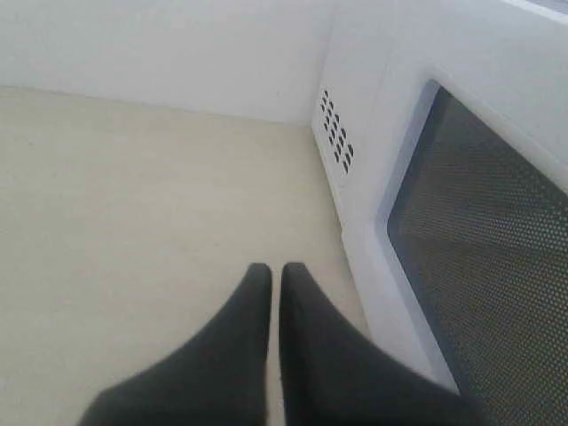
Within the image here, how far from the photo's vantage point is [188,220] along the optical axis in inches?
16.47

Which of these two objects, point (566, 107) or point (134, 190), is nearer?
point (566, 107)

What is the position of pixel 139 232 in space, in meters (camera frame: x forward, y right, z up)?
(0.393, -0.128, -0.035)

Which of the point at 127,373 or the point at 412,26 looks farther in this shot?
the point at 412,26

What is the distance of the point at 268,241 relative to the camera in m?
0.412

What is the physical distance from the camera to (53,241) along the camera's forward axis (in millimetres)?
366

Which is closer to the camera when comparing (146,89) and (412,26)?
(412,26)

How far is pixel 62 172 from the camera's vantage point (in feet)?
1.475

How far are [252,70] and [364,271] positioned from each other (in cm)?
33.0

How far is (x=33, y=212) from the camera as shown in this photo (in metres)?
0.392

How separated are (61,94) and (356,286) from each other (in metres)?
0.475

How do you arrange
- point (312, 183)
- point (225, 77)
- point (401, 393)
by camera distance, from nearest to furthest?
point (401, 393)
point (312, 183)
point (225, 77)

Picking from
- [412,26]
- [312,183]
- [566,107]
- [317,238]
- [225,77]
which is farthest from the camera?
[225,77]

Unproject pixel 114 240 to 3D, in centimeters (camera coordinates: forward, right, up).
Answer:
(37.9, -14.5, -4.0)

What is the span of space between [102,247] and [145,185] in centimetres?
10.2

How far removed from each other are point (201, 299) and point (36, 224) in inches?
6.41

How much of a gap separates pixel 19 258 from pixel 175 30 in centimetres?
33.5

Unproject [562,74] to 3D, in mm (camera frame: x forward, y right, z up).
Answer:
(184, 116, 49)

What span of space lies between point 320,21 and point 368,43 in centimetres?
16.9

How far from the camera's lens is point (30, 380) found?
0.267 meters

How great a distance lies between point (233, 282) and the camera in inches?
14.22

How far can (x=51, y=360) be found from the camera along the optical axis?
27.9 cm

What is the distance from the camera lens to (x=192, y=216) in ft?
1.392
